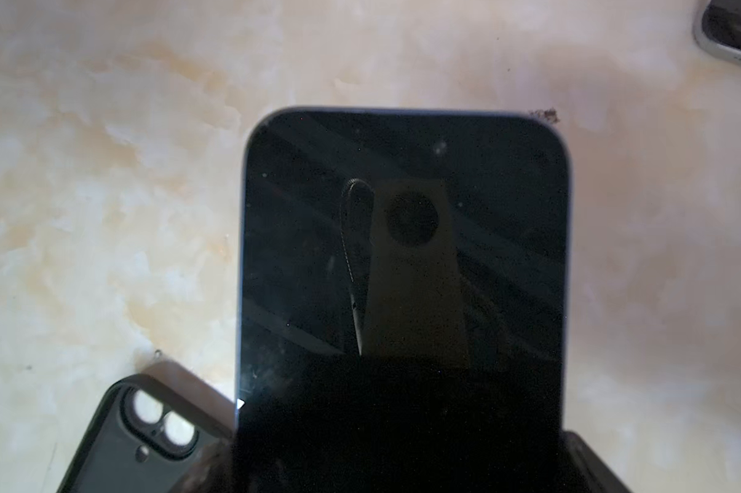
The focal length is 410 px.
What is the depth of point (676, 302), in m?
0.17
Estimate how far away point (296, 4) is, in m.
0.20
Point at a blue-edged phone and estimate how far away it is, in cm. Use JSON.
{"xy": [404, 255], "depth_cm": 8.8}
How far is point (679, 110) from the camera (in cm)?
18.0
